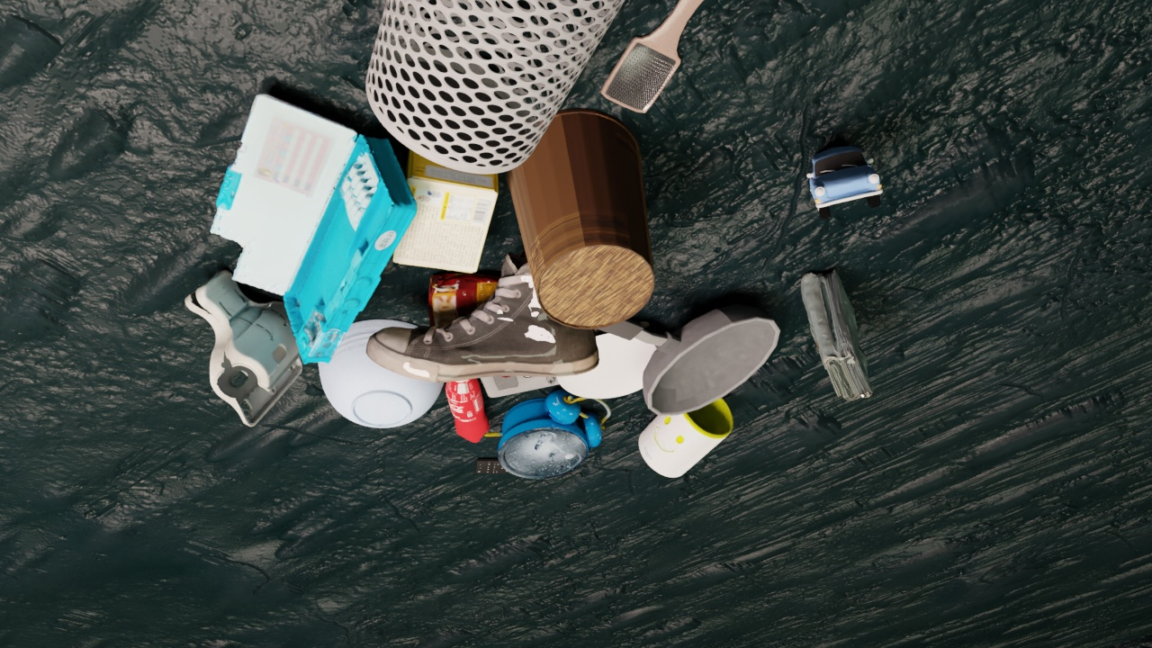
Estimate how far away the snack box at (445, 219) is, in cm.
78.2
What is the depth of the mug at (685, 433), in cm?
108.8
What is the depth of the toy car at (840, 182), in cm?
76.8
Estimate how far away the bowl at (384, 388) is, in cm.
95.6
